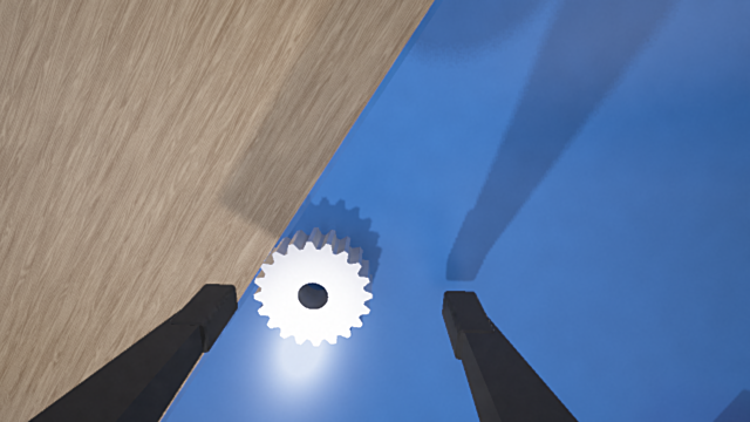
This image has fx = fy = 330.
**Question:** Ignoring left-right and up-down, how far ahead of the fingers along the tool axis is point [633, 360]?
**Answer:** Something like 0.009 m.

